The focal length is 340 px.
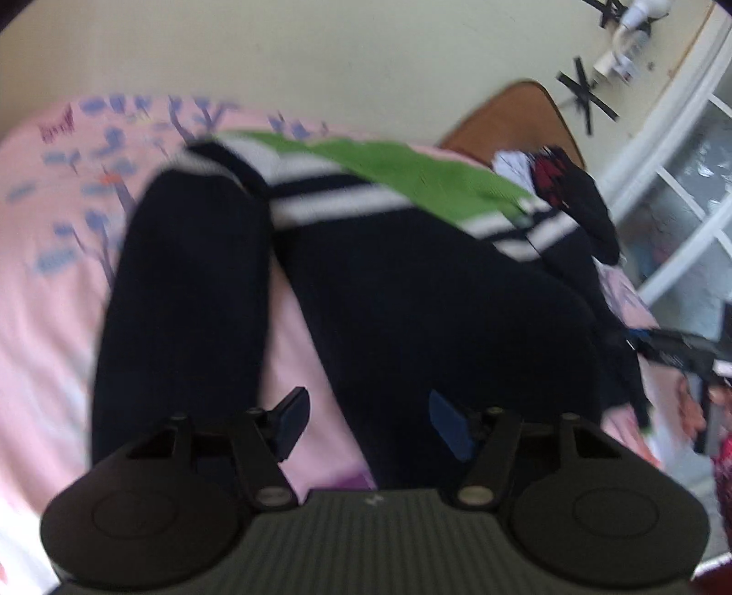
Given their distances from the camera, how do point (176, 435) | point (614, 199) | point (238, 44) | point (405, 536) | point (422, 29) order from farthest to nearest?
point (614, 199), point (422, 29), point (238, 44), point (176, 435), point (405, 536)

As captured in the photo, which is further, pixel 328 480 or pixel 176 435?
pixel 328 480

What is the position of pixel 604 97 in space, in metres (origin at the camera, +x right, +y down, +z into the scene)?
(0.473, -0.413, 0.472)

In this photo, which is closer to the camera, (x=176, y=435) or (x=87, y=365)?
(x=176, y=435)

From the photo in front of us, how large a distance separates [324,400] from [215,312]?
80mm

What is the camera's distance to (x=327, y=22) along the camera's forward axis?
31.9 cm

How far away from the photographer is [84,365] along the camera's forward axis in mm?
134

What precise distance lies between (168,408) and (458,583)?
0.498 feet

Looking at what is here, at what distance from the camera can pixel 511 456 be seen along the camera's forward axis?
0.230ft

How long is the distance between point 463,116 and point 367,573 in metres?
0.581

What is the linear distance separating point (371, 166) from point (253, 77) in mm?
204

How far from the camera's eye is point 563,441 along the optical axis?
0.233 feet

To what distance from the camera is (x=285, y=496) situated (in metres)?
0.058

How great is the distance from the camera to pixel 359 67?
38.4cm

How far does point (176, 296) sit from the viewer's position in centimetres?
17.7

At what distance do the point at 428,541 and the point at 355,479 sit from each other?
12.7 cm

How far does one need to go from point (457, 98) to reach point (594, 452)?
20.81 inches

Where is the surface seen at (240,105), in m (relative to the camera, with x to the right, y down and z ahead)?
(-0.164, -0.252, 0.373)

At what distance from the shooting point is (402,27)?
34.3 centimetres

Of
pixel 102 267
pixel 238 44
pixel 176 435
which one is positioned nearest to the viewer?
pixel 176 435

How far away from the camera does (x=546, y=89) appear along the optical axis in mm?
454

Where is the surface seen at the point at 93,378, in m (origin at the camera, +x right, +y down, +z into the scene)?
(-0.143, 0.040, 0.132)

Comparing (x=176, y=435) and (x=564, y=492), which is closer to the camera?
(x=564, y=492)
